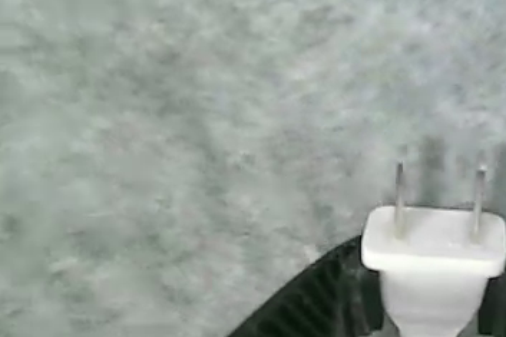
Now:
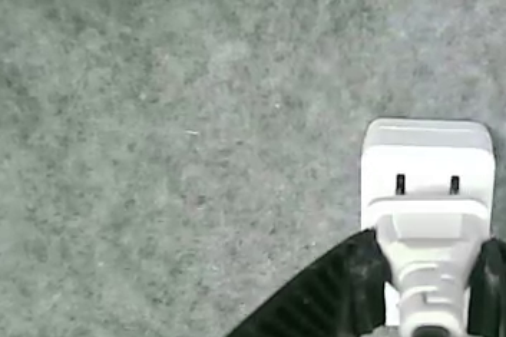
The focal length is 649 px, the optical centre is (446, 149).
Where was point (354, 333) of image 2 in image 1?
on the gripper
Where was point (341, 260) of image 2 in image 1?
on the gripper
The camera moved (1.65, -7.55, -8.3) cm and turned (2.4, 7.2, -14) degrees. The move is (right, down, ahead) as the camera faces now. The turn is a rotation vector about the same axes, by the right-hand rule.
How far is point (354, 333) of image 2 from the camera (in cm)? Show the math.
In image 1: it moves with the camera, so can't triangulate
Depth ≈ 11.5 cm
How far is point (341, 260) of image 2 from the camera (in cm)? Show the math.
In image 1: it moves with the camera, so can't triangulate
Depth ≈ 12.2 cm
